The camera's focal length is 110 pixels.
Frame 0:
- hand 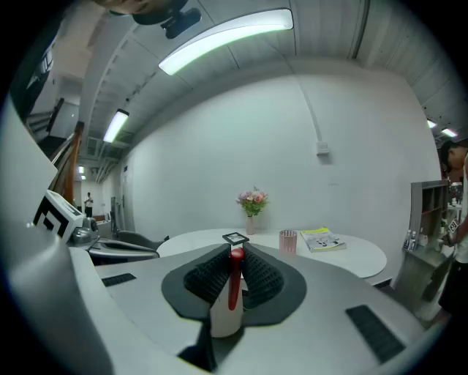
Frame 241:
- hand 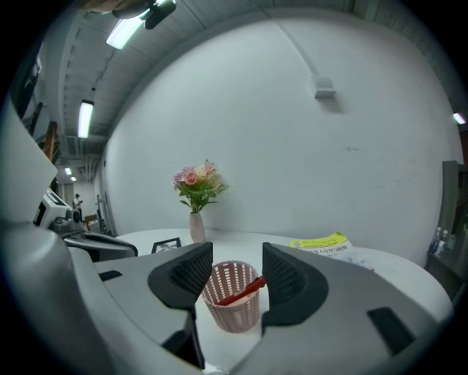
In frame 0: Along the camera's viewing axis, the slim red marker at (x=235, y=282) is 9.5 cm out.
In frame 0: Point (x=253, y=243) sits 63.2 cm from the camera.
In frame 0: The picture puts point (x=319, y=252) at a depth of 41.7 cm.
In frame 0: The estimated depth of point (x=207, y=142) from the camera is 110.3 cm.
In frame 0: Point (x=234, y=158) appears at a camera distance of 98.0 cm.
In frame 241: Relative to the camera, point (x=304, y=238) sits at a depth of 39.3 cm.
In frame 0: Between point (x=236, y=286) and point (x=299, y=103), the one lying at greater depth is point (x=299, y=103).
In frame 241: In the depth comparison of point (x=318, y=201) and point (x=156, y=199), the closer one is point (x=318, y=201).
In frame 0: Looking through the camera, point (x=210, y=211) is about 105.4 cm away.
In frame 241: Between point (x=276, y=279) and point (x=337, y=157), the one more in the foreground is point (x=276, y=279).
